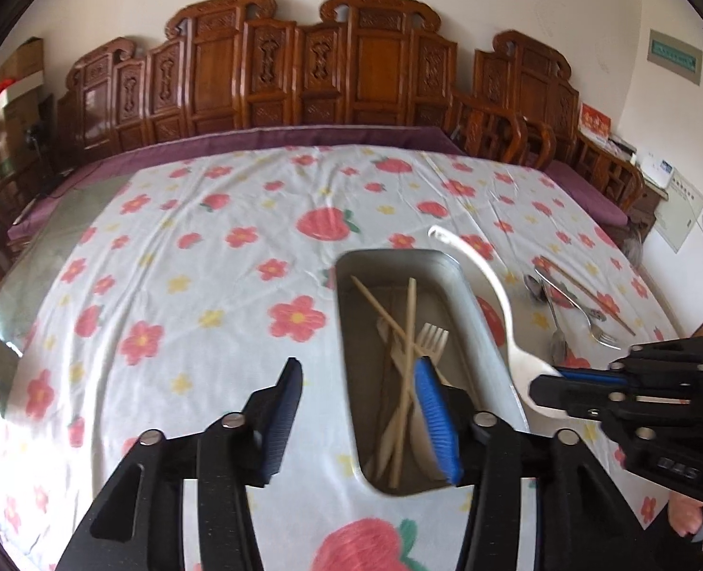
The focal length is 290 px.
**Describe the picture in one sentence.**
Black robot grippers reach over a table with a floral cloth, where a grey tray holds utensils and more cutlery lies to the right, with carved wooden seating behind.

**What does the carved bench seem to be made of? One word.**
Wood

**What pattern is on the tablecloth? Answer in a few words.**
Pink and yellow flowers and red fruit

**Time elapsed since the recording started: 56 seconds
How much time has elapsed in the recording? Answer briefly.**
56 seconds

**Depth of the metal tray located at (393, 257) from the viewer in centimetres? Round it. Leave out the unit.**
28

